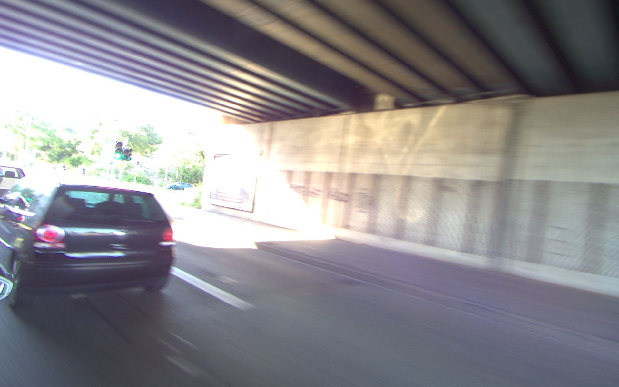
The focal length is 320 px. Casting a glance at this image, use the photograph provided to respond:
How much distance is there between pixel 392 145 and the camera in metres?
10.7

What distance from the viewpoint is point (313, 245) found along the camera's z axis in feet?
32.7

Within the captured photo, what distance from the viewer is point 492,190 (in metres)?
8.71

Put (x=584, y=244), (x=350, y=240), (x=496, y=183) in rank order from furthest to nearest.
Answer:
(x=350, y=240), (x=496, y=183), (x=584, y=244)

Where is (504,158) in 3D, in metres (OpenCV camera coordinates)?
(5.21, -1.13, 8.57)

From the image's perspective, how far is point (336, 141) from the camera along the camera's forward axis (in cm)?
1224

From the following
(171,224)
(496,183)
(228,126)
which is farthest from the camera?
(228,126)

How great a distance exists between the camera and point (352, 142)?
463 inches

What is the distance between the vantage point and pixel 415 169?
1016cm

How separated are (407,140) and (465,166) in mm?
1987

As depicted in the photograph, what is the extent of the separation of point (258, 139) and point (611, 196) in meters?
12.7

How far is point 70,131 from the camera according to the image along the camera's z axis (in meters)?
70.7

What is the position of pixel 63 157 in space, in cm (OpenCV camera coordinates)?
(-5500, -949, 7077)

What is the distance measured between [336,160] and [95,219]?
9640mm

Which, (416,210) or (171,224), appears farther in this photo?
(416,210)

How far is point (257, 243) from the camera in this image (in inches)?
373

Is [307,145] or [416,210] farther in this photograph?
[307,145]

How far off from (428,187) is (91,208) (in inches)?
347

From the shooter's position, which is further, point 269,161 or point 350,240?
point 269,161

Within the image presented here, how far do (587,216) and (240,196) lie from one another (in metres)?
13.0

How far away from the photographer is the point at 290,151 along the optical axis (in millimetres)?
13844

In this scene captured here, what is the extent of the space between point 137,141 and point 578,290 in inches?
2727

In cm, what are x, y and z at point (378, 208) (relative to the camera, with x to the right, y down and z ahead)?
(232, 21, 1091)
